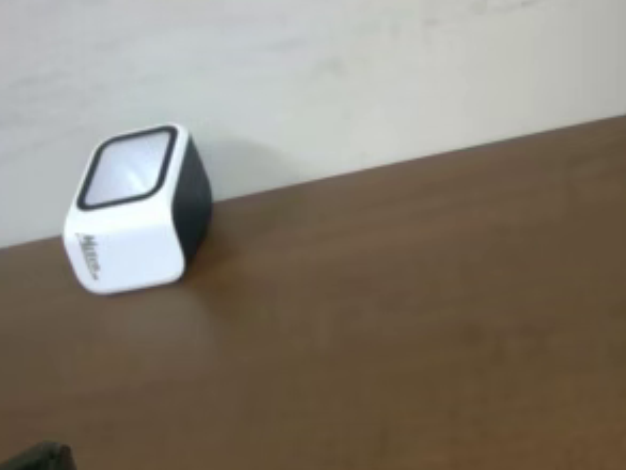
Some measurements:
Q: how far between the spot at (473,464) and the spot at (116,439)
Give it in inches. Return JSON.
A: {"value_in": 8.2}
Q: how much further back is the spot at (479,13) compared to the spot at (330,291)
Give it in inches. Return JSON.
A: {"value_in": 3.2}
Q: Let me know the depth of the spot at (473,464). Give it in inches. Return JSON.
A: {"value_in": 12.2}
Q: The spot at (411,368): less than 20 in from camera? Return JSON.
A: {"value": true}
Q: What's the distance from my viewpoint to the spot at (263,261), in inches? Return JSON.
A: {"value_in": 21.3}
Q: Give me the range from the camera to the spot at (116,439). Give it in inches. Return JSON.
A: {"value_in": 16.1}
